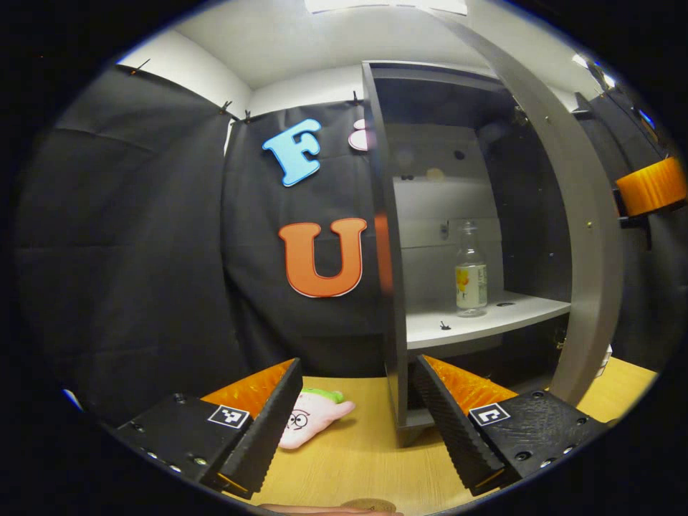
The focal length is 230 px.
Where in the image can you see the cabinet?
(471, 326)

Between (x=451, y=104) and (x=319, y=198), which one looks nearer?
(x=451, y=104)

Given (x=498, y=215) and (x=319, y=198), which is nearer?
(x=498, y=215)

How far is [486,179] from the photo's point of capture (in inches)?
21.78

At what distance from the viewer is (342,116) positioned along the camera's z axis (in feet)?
2.782

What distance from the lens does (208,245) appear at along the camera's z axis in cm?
74.3

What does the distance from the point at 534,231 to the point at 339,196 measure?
640mm

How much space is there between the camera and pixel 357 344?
743 millimetres

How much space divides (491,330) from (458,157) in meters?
0.558

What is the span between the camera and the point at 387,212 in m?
0.289

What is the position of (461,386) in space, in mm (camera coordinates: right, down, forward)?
(60, 77, 90)

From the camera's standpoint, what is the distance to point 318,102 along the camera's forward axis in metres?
0.895

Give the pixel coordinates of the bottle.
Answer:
[471, 269]

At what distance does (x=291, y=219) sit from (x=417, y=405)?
29.61 inches

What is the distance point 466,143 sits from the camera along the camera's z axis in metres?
0.560

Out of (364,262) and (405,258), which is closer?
(405,258)

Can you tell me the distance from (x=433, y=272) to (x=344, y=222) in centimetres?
35.7

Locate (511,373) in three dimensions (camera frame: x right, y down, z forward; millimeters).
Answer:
(390, 313, 370)

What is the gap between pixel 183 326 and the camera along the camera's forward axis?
60.8 centimetres
